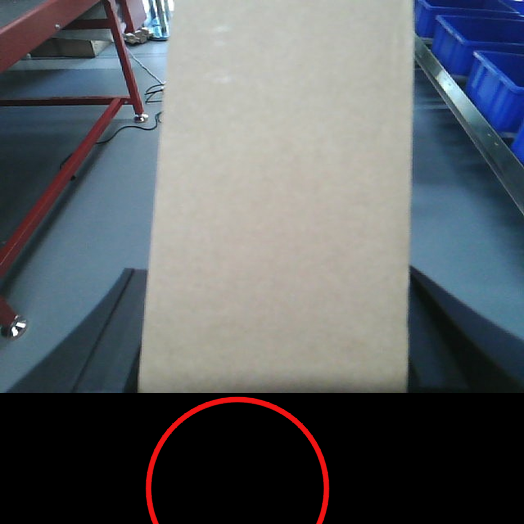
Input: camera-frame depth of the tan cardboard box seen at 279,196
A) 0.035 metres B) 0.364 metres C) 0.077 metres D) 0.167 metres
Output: C
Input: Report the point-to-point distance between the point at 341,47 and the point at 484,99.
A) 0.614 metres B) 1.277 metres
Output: B
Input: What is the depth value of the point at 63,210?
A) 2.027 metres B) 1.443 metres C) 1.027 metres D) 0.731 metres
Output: B
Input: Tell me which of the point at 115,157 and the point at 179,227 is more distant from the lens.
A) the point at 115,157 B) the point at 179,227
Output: A
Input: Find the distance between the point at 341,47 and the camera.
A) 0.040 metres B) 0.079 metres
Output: B
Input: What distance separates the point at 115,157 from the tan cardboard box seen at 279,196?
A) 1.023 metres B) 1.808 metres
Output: B
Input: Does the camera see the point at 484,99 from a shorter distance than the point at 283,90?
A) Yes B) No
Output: B
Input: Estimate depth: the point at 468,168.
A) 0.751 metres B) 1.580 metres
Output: B
